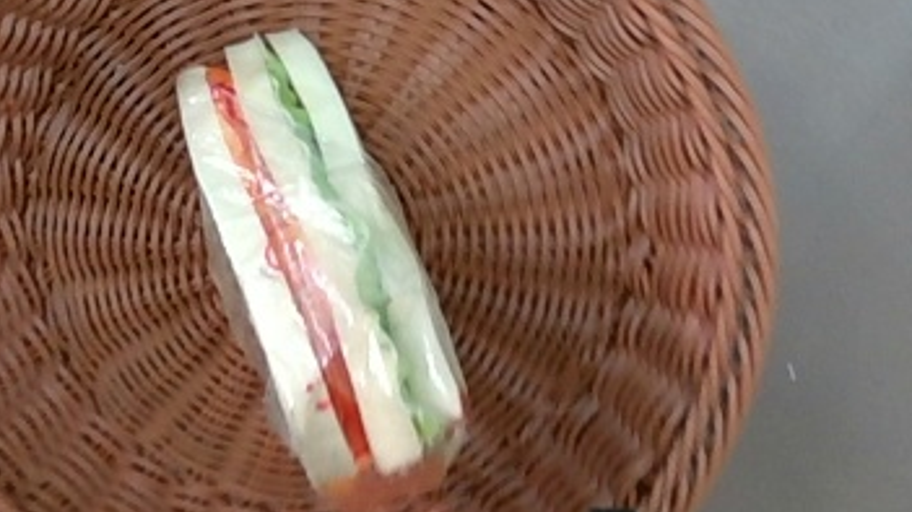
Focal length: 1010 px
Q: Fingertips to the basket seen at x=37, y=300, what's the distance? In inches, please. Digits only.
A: 9.6
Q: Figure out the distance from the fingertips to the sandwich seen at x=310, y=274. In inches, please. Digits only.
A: 4.6
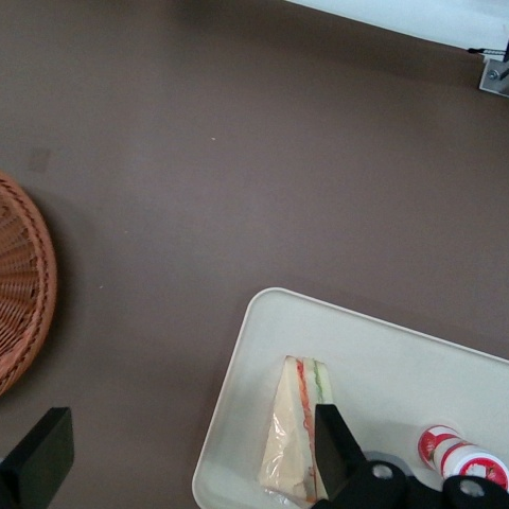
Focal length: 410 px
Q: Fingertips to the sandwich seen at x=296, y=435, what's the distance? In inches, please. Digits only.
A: 11.5
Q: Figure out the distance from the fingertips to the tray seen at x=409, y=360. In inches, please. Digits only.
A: 15.1
